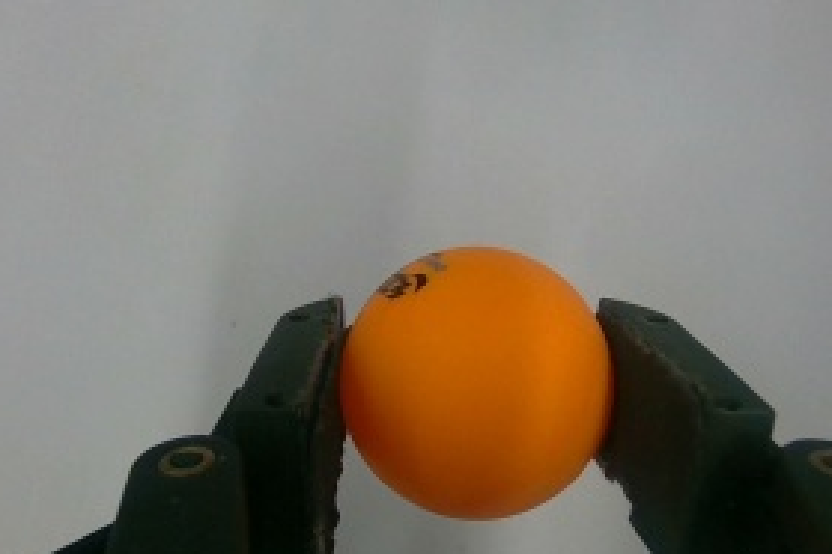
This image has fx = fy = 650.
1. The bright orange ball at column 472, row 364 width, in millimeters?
About 34 millimeters, judging by the image.
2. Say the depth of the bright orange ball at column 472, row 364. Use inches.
It's roughly 2.9 inches from the lens.
